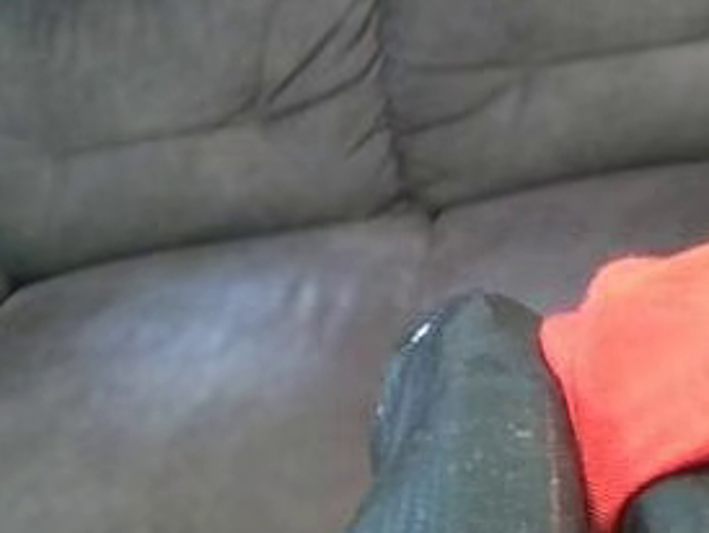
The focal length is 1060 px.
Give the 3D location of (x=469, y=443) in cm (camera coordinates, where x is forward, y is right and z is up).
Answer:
(6.3, 0.7, -1.1)

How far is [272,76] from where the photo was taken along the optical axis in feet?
3.43

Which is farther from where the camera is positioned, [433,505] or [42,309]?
[42,309]

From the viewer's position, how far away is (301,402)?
77.9 cm

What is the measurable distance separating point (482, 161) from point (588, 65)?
0.448ft

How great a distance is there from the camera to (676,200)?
88.5 centimetres

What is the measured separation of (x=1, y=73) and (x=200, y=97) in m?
0.20

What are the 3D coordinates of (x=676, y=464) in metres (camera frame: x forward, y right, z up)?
(0.061, 0.019, -0.012)

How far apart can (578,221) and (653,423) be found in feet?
2.79

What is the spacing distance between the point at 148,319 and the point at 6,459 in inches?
6.65

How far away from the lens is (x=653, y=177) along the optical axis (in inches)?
37.28

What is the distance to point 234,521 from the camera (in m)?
0.71

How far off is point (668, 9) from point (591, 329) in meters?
0.96

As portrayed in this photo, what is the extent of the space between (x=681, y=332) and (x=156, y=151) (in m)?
1.02

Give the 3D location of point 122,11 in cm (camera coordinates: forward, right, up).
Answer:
(105.8, -22.0, 24.8)

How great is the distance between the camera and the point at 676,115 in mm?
966

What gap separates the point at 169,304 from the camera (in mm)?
932

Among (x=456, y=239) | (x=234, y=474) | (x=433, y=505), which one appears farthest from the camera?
(x=456, y=239)

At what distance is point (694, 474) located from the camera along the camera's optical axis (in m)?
0.06

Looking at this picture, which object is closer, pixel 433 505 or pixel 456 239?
pixel 433 505

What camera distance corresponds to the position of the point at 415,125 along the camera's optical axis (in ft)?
3.41

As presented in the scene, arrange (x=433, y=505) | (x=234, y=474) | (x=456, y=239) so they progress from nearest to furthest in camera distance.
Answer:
(x=433, y=505) → (x=234, y=474) → (x=456, y=239)
